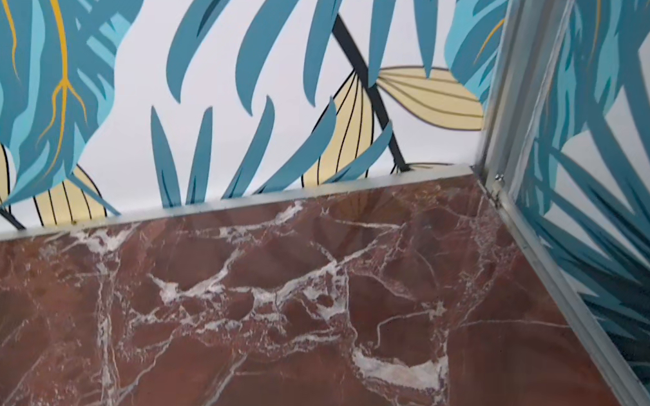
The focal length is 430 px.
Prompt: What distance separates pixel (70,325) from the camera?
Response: 0.338 metres.

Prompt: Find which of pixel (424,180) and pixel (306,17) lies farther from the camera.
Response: Pixel (424,180) is further.

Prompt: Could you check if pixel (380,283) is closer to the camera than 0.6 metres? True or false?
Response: True

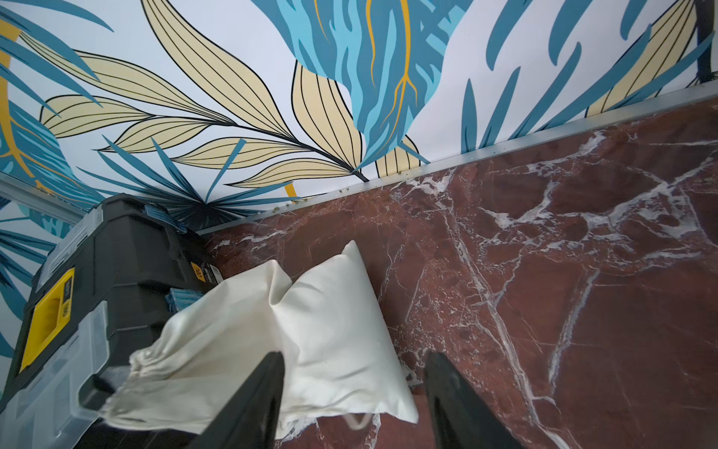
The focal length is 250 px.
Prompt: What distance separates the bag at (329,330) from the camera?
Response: 0.250 metres.

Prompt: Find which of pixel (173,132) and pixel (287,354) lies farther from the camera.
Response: Pixel (173,132) is further.

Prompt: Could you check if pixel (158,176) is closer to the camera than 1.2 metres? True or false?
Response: True

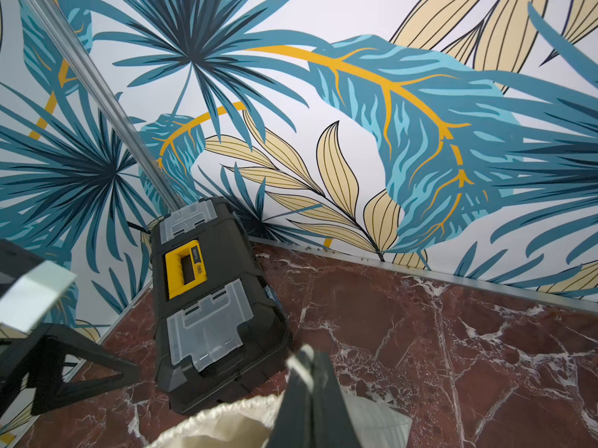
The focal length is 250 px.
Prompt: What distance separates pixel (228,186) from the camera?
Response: 0.704 metres.

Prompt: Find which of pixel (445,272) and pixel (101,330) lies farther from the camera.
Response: Pixel (101,330) is further.

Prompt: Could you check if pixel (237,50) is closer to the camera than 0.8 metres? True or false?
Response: True

